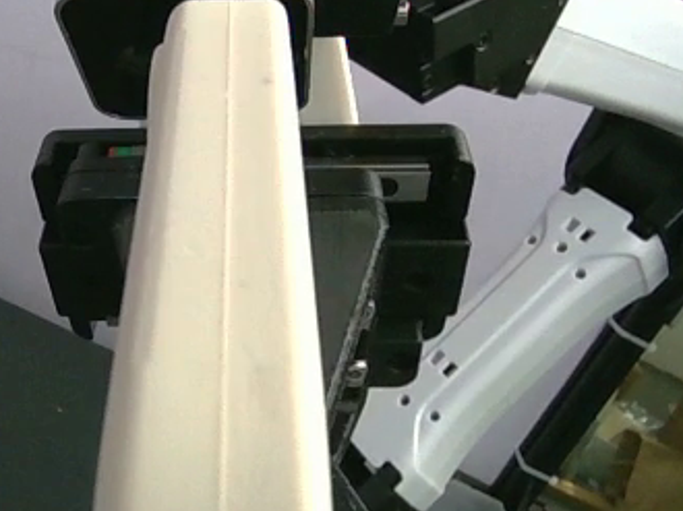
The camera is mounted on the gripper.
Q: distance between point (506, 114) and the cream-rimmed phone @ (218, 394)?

That's roughly 67.8 centimetres.

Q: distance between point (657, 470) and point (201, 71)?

That's roughly 311.5 centimetres.

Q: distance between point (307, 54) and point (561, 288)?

That's roughly 34.6 centimetres.

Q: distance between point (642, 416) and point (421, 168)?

That's roughly 293.5 centimetres.

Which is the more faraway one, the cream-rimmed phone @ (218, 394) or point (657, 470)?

Point (657, 470) sits farther back.

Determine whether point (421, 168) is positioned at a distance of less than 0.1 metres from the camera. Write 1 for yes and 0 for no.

0

